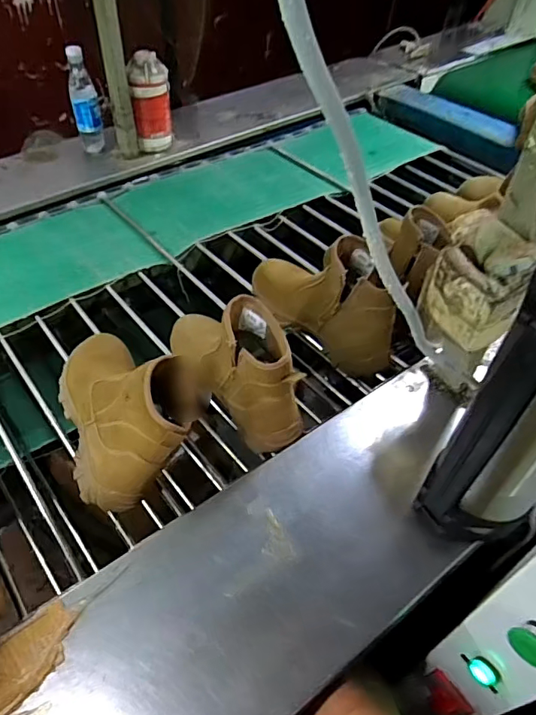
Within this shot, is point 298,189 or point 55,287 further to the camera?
point 298,189

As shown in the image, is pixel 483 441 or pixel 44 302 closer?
pixel 483 441

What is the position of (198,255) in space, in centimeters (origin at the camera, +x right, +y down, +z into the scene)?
(-14.0, -19.6, 101.1)

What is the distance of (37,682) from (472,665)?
0.46m

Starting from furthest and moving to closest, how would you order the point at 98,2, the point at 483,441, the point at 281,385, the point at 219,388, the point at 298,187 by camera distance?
the point at 298,187, the point at 98,2, the point at 219,388, the point at 281,385, the point at 483,441

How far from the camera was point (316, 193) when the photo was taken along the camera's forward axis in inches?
47.55

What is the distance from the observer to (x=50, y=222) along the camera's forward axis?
1.06m

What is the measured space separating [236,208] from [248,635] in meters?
0.90

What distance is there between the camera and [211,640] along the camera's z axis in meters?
0.48

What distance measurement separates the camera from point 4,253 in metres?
0.99

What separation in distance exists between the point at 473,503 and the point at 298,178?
37.55 inches

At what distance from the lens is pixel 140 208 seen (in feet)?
3.67

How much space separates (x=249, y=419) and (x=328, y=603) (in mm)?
243

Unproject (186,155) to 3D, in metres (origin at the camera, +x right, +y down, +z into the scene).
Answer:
(-0.204, -0.487, 1.282)

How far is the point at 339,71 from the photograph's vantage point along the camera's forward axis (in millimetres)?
1738

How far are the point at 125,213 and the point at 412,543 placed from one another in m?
0.88

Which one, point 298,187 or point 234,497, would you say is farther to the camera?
point 298,187

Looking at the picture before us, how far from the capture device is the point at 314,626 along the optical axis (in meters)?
0.50

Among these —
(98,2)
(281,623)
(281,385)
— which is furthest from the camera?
(98,2)

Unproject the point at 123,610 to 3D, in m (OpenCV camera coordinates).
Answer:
(-0.154, 0.269, 0.492)

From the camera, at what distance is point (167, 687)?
447mm

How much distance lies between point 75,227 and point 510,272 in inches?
32.85

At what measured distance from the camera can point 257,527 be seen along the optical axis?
0.57m
